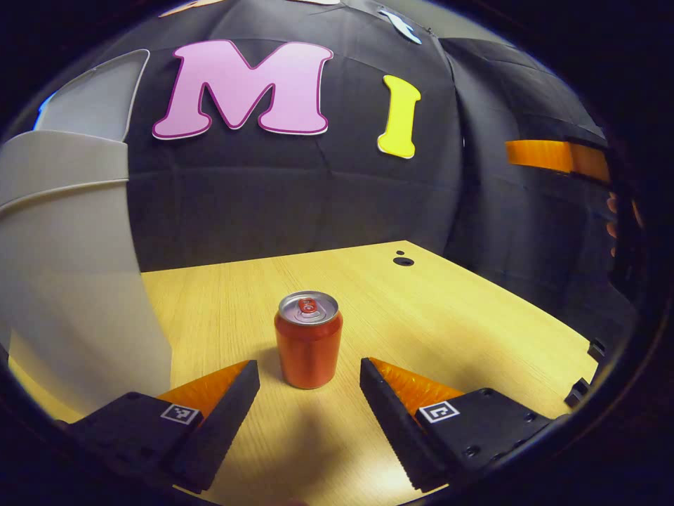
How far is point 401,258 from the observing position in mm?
613

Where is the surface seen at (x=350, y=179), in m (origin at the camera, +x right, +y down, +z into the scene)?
(0.037, -0.207, 0.532)

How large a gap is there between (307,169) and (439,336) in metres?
0.459

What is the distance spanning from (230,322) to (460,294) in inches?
19.03

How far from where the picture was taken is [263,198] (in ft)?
1.505

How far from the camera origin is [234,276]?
0.450 meters

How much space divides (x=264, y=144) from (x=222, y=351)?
0.429m

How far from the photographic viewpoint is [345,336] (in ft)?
1.038

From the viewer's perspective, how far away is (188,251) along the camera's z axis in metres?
0.434

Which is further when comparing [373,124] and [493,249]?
[493,249]

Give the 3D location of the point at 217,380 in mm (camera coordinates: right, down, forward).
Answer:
(-67, 84, 96)

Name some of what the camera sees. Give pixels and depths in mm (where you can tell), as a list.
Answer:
- wooden desktop [422,317]: 377 mm
- orange-red pop can [309,341]: 185 mm
- grey garbage bin [64,281]

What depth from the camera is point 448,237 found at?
2.762ft

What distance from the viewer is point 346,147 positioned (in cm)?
47.7

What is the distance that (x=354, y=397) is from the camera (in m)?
0.211

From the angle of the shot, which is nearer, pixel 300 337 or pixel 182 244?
pixel 300 337

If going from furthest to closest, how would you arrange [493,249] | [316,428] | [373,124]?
[493,249] > [373,124] > [316,428]

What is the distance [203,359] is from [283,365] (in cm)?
12.2
